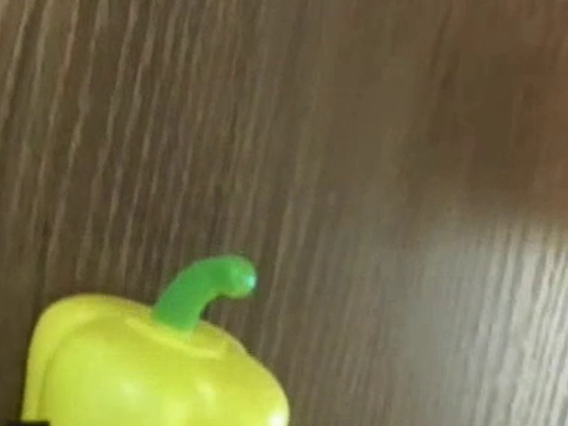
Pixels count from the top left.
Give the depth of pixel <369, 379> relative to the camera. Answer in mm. 241 mm
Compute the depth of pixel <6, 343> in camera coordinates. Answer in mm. 207 mm
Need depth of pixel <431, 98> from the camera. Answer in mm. 236 mm
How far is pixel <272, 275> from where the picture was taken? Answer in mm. 228 mm
